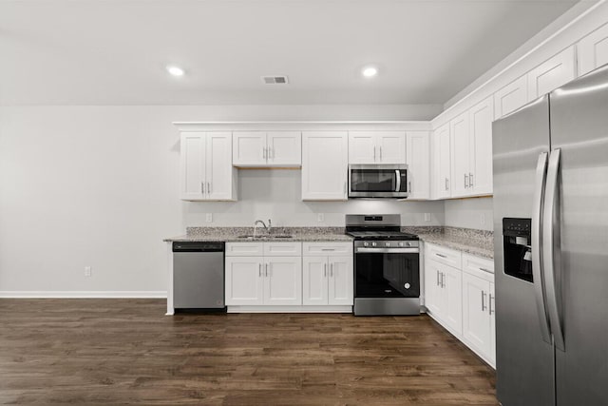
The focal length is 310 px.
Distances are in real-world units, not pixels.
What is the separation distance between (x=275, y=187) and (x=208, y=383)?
105 inches

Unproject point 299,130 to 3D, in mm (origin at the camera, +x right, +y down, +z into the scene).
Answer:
(-56, -952, 4051)

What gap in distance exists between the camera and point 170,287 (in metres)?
3.73

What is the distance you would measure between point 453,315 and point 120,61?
14.1 feet

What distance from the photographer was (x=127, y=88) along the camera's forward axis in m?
3.93

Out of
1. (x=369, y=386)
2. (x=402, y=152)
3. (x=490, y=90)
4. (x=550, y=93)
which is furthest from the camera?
(x=402, y=152)

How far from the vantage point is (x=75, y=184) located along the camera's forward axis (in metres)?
4.46

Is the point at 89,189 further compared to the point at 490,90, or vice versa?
the point at 89,189

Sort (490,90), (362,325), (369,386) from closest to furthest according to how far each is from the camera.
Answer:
(369,386), (490,90), (362,325)

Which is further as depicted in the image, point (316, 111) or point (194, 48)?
point (316, 111)

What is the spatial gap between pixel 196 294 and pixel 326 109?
9.96ft

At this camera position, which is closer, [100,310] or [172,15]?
[172,15]

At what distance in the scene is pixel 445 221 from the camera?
4391 millimetres

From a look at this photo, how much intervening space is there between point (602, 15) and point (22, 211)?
6.41 meters

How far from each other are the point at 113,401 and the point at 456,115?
13.0ft

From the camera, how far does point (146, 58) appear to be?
3186 mm

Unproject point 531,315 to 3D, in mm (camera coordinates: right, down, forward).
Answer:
(1148, 566, 1550)

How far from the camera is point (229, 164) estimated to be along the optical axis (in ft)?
13.3

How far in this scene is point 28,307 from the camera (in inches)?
157

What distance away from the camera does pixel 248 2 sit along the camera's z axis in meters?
2.38

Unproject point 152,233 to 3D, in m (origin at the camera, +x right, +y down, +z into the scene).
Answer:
(-2.20, 0.44, 4.45)

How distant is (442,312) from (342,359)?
1341mm

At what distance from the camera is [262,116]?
177 inches
